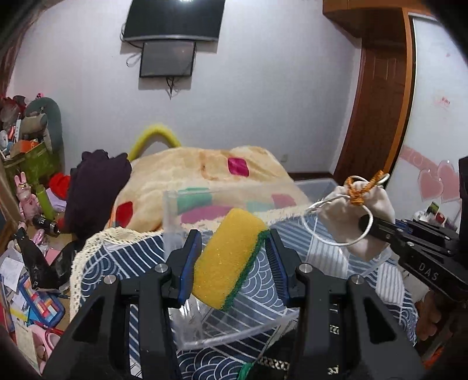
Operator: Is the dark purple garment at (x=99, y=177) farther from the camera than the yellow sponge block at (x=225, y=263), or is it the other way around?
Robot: The dark purple garment.
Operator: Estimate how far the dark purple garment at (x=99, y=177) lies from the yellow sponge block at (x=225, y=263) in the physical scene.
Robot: 65.5 centimetres.
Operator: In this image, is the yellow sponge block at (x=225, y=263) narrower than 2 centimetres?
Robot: Nope.
